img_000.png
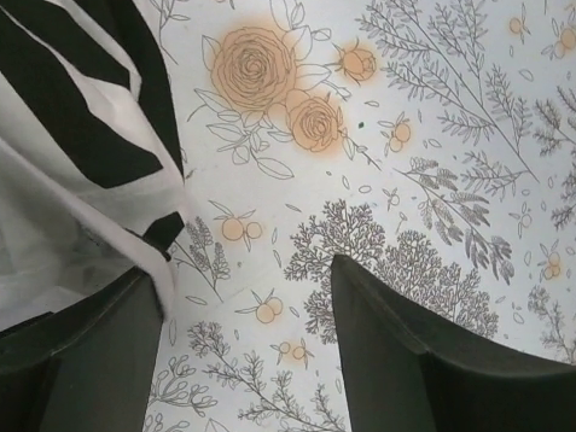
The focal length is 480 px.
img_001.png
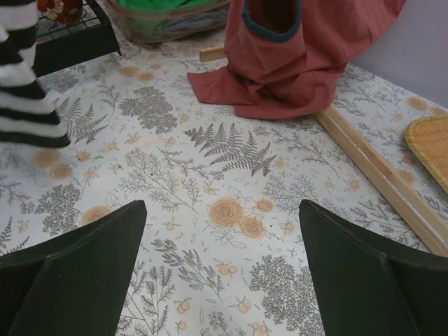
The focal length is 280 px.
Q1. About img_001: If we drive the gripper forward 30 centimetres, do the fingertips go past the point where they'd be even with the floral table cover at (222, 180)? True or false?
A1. True

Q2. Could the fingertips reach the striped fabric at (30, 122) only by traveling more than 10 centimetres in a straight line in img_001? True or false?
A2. True

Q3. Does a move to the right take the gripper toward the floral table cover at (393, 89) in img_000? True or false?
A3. True

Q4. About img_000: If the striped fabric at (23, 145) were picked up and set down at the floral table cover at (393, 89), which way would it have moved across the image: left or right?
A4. Right

